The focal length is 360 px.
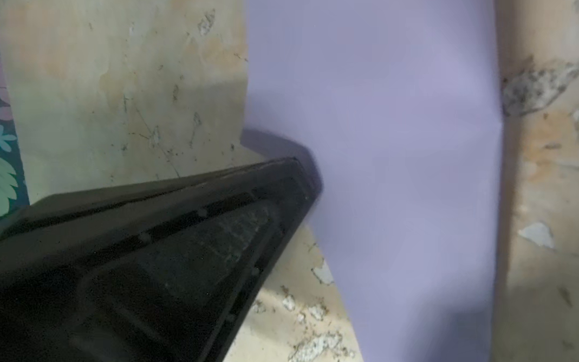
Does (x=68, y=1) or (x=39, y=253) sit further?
(x=68, y=1)

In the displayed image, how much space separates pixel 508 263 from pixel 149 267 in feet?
0.307

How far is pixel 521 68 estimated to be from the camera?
7.5 centimetres

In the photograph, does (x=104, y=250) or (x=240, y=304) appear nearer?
(x=104, y=250)

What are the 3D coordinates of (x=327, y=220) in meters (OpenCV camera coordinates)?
(0.015, 0.013, 0.127)

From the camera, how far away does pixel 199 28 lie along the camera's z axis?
0.177m

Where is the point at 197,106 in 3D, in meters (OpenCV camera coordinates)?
(-0.040, -0.032, 0.187)

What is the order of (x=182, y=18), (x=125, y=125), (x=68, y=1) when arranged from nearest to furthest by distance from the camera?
(x=182, y=18), (x=125, y=125), (x=68, y=1)

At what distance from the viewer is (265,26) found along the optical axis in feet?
0.465

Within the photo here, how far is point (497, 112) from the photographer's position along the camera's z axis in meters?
0.078

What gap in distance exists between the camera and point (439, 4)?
8.6 centimetres

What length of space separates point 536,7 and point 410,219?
0.186 feet

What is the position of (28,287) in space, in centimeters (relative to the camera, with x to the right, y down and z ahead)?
(-5.4, 2.2, 9.2)

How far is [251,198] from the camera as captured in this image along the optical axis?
117 millimetres

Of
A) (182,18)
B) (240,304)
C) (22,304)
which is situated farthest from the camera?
(182,18)

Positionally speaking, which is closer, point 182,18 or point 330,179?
point 330,179

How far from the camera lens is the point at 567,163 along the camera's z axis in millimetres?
69

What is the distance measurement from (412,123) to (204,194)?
0.197ft

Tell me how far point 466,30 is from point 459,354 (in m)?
0.080

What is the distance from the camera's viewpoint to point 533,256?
76 mm

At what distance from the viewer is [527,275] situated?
0.252 ft

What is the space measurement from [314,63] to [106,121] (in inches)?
8.02

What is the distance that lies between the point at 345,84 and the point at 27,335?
0.313 feet
